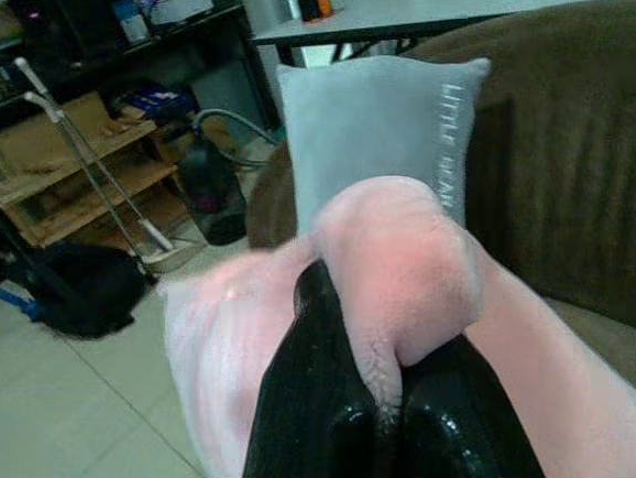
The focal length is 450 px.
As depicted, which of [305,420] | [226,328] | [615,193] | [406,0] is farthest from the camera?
[406,0]

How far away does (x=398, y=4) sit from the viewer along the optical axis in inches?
37.47

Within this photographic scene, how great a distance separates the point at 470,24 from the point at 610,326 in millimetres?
511

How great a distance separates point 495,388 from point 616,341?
624 mm

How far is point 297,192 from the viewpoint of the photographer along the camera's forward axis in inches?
23.82

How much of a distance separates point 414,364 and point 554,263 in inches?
24.62

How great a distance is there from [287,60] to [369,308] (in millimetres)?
1131

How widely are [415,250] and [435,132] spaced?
50.1 cm

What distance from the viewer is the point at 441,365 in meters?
0.061

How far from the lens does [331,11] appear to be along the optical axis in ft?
3.479

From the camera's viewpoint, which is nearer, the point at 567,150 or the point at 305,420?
the point at 305,420

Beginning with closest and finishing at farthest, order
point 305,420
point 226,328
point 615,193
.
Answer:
1. point 305,420
2. point 226,328
3. point 615,193

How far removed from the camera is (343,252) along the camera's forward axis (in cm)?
7.2

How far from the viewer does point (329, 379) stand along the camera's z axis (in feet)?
0.193

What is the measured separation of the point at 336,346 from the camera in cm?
6.2

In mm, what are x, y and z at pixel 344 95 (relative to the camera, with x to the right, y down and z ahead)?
(33, -172, 536)

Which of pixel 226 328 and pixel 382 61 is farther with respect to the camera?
pixel 382 61

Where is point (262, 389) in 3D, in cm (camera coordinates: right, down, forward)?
(-0.8, 2.2, 6.4)

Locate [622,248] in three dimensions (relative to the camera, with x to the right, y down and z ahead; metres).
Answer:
(0.375, 0.012, 0.536)

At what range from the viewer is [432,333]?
6.0 centimetres

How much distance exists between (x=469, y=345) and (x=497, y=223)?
614 millimetres

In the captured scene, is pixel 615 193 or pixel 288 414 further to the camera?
pixel 615 193

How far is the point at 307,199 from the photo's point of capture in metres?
0.580
